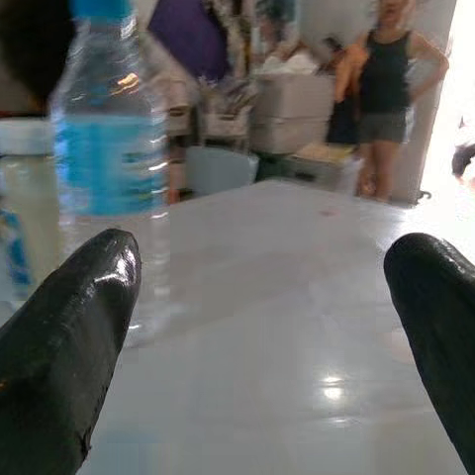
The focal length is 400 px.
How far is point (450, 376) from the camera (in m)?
0.074
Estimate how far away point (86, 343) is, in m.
0.068
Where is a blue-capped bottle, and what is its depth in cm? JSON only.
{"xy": [109, 118], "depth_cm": 22.0}
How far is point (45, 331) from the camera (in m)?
0.060
